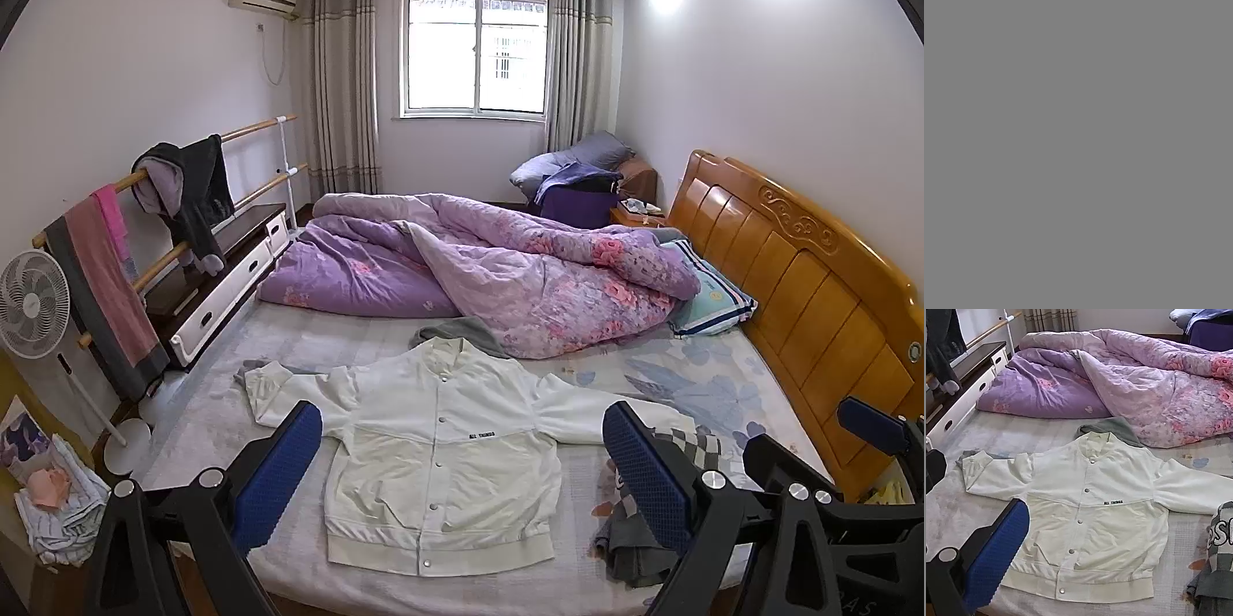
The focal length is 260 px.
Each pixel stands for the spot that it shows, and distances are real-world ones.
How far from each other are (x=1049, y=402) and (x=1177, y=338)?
2.557 metres

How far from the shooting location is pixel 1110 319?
308.6 cm

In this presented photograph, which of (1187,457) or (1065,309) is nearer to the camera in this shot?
(1187,457)

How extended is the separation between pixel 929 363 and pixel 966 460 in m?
1.125

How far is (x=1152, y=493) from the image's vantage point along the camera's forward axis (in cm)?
87.7

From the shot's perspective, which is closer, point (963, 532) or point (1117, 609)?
point (1117, 609)

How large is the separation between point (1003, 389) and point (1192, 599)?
1.315m

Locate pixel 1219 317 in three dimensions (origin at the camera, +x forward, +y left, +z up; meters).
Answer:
(1.851, -1.223, 1.306)

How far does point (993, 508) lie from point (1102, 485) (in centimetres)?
42.4

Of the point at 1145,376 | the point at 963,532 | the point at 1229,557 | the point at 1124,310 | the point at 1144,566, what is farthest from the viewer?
the point at 1124,310

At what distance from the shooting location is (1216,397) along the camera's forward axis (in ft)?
3.210

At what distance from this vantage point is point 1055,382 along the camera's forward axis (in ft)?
4.490

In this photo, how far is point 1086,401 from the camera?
4.012ft

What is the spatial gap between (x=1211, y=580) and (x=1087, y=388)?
3.378 feet

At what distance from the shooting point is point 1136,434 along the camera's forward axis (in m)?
1.080

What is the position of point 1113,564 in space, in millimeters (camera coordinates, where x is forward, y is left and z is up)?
(725, -88, -299)

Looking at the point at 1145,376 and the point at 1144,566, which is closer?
the point at 1144,566

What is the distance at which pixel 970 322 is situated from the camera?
2.419 meters

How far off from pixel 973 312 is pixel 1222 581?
3113mm

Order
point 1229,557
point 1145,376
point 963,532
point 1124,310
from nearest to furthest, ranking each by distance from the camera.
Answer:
point 1229,557 < point 963,532 < point 1145,376 < point 1124,310

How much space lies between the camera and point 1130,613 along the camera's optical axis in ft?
2.079

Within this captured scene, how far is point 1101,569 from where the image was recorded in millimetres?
723

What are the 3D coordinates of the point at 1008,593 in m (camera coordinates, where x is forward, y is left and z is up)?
(0.726, 0.235, -0.407)
